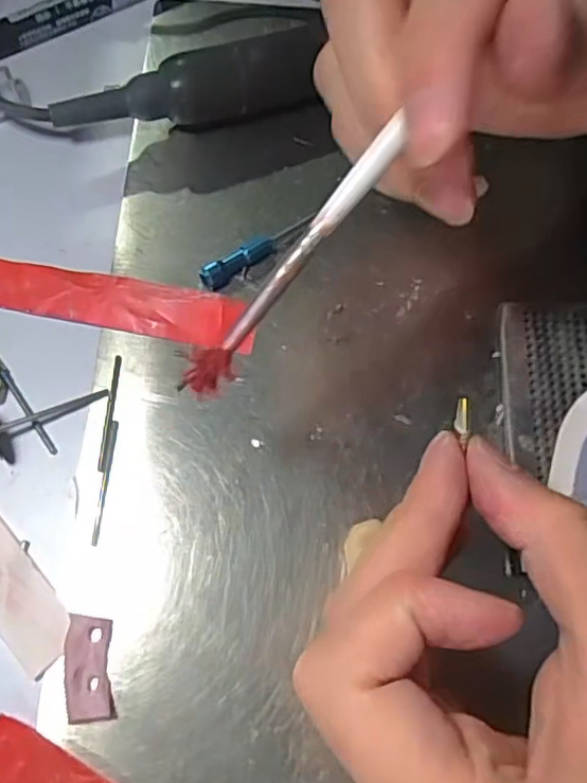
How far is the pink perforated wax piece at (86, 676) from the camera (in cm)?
20.8
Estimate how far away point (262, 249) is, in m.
0.255
